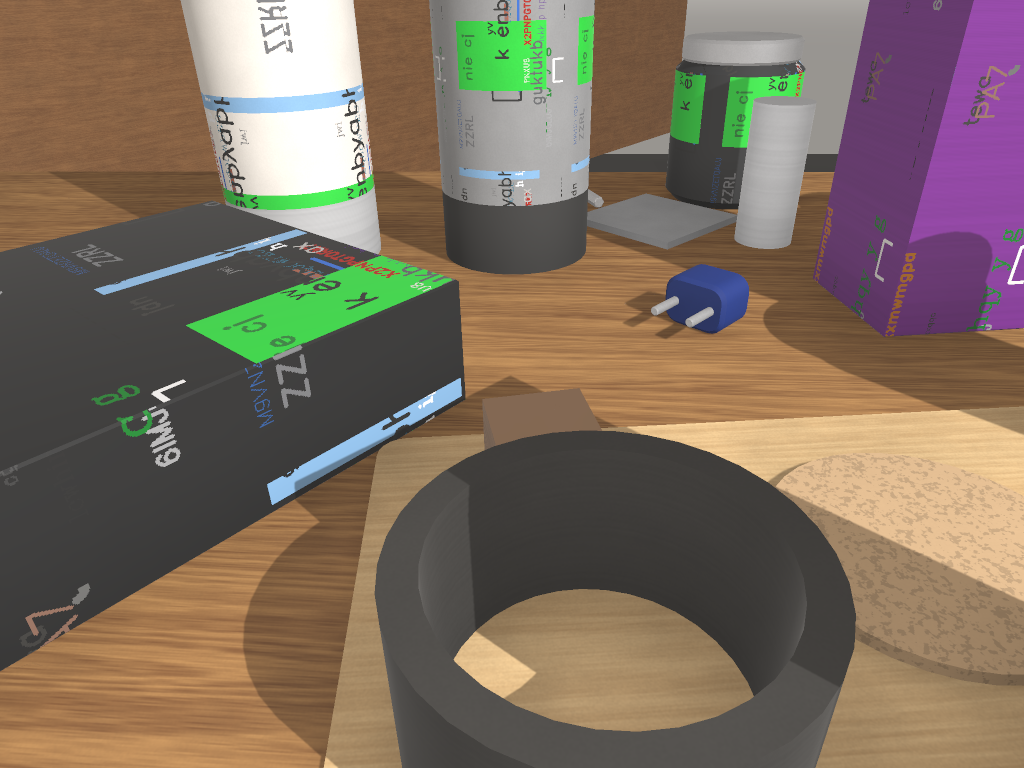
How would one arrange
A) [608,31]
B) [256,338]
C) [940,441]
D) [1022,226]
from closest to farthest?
1. [256,338]
2. [940,441]
3. [1022,226]
4. [608,31]

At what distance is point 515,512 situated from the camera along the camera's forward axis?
18.2cm

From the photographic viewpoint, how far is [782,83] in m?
0.472

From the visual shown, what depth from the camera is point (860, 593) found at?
19.3 cm

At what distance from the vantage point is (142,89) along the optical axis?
2331 mm

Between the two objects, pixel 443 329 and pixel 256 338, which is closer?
pixel 256 338

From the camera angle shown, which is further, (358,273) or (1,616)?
(358,273)

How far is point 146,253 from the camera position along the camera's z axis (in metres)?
0.299

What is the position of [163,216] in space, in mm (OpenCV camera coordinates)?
(-168, -81, 345)

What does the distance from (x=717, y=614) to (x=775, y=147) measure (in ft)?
1.050

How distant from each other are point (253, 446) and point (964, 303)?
0.314 metres

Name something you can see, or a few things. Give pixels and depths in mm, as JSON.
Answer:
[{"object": "plug", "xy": [705, 298], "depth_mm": 336}, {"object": "tile", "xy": [658, 220], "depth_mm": 483}]

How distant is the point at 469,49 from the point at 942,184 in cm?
22.7

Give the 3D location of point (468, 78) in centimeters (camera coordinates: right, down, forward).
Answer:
(-2.2, -15.7, 36.8)

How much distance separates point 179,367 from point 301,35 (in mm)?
225

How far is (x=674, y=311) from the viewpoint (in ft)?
1.152

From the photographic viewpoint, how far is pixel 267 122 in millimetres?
373

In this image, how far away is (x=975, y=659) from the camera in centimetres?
17.4
